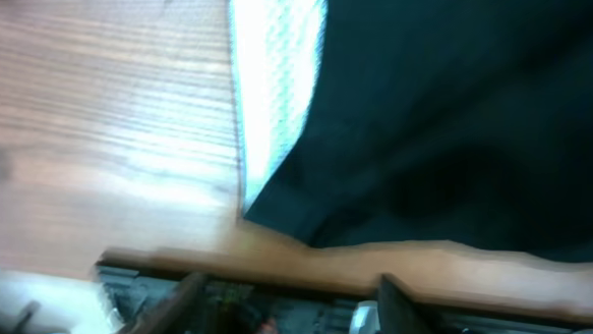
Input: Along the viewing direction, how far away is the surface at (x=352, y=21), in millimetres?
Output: 205
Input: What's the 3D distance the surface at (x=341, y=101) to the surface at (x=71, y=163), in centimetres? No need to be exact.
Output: 24
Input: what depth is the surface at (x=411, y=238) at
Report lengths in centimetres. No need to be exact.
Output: 29
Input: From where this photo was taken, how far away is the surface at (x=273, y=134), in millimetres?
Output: 252
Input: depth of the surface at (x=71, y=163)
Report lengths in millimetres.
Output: 290
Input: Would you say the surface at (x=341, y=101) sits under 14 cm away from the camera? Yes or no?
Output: No.
